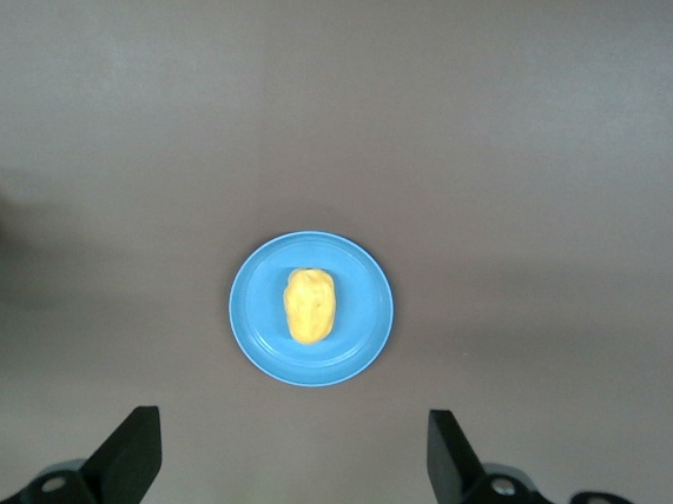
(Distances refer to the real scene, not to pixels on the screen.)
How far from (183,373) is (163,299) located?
0.103 metres

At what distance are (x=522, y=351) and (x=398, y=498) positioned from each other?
0.266 metres

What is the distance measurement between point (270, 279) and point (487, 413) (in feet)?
1.092

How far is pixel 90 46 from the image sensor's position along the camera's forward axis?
507mm

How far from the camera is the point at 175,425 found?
0.607 m

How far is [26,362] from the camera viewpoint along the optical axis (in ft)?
1.932

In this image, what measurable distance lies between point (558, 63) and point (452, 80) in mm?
118

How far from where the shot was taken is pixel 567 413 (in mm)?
596

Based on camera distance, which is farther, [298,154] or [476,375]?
[476,375]

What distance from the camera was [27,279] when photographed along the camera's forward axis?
566 mm

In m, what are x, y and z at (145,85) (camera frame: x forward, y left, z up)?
(0.515, 0.219, 0.191)

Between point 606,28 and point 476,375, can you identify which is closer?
point 606,28

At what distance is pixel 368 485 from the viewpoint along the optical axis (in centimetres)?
62.2

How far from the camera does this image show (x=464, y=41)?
0.503 metres

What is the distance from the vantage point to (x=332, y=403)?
0.597 meters

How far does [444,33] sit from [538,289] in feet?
1.047

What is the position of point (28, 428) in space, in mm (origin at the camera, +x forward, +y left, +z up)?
(609, 421, -241)

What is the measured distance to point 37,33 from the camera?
0.504 metres

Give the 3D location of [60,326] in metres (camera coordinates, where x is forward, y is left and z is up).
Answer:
(0.578, 0.357, -0.097)

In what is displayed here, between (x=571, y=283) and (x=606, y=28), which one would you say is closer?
(x=606, y=28)

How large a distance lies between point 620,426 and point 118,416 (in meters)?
0.667
